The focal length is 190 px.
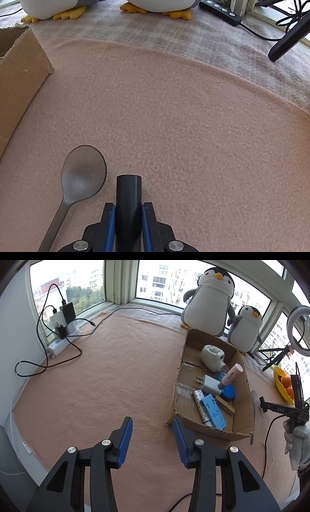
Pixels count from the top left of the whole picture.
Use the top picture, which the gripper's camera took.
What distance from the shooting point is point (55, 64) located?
201 millimetres

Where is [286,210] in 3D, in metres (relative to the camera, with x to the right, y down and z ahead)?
(0.111, 0.061, 0.121)

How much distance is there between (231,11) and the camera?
246 millimetres

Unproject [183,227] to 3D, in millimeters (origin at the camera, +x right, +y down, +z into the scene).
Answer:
(21, 68, 119)

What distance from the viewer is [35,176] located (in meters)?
0.136

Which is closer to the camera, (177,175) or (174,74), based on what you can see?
(177,175)

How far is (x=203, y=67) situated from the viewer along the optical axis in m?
0.189

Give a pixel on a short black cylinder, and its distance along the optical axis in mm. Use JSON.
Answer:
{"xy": [128, 187], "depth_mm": 116}

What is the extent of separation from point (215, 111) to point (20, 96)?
0.594ft

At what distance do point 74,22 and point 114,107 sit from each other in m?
0.190

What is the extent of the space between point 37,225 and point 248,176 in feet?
0.560

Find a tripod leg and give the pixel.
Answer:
(299, 34)

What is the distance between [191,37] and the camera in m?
0.220

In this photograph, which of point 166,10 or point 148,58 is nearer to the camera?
point 148,58

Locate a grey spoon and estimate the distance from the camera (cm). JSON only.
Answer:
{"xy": [82, 172], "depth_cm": 12.9}

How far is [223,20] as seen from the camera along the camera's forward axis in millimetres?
246

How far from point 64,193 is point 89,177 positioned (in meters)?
0.023

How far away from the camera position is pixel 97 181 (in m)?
0.127

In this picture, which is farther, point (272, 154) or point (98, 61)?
point (98, 61)

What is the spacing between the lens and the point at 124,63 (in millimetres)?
194
